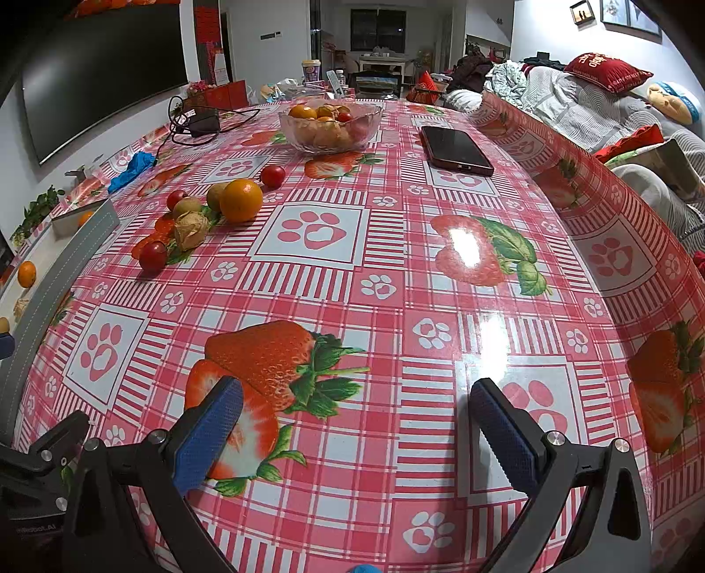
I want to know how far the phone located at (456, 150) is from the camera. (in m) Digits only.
0.276
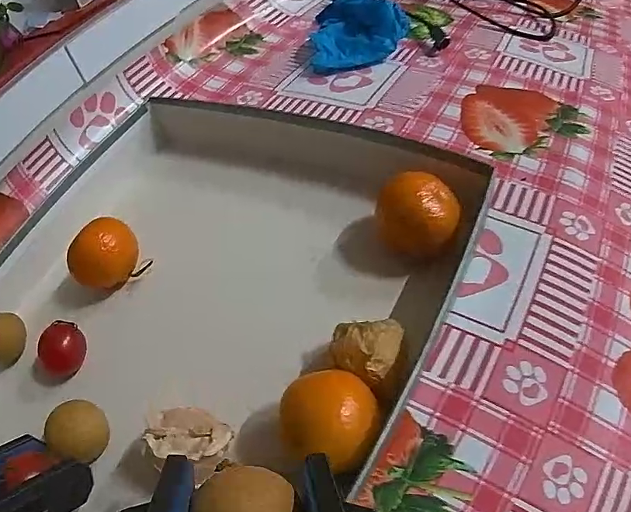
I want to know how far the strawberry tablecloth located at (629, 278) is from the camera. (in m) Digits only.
0.192
